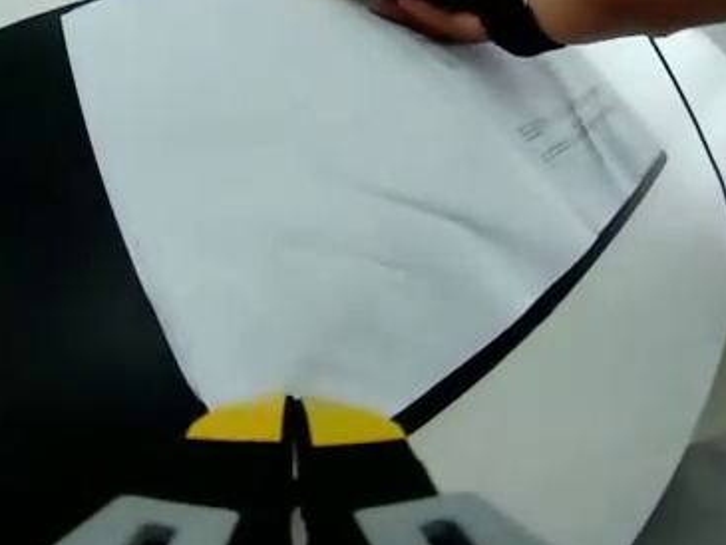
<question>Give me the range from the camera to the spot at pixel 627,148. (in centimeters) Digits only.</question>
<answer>24.6</answer>
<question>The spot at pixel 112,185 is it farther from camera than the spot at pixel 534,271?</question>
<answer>No.</answer>
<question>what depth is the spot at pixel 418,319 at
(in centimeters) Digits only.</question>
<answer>15.0</answer>
